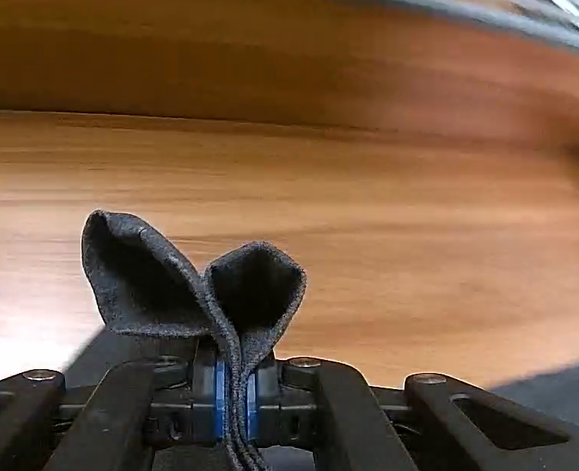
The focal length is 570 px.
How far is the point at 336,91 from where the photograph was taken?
0.44m

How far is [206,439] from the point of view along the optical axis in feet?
0.33

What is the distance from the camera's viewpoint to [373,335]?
37.2 cm

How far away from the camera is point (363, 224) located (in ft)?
1.39

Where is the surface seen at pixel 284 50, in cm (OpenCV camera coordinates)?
(-0.3, -13.3, 39.9)

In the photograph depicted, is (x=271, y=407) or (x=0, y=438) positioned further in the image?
(x=271, y=407)

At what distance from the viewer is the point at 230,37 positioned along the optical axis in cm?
38.0

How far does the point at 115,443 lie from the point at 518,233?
466 millimetres

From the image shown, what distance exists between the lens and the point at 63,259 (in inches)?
12.77

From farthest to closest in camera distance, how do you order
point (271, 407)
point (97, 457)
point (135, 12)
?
point (135, 12) → point (271, 407) → point (97, 457)

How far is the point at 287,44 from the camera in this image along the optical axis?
396mm

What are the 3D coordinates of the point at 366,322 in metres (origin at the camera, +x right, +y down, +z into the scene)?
(0.052, 0.057, 0.376)

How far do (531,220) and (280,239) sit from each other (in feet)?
0.83

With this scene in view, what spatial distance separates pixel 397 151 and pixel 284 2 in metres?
0.17

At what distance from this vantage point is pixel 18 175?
0.35 metres

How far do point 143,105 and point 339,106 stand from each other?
15.7 cm

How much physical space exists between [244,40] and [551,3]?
0.920ft

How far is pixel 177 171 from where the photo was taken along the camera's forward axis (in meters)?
0.39

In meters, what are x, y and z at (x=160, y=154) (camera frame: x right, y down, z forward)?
(-0.092, -0.057, 0.397)

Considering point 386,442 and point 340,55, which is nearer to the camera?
point 386,442

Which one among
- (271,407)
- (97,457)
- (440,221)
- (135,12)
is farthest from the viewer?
(440,221)

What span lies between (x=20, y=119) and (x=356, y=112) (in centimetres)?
26.5

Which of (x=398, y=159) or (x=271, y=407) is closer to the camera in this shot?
(x=271, y=407)
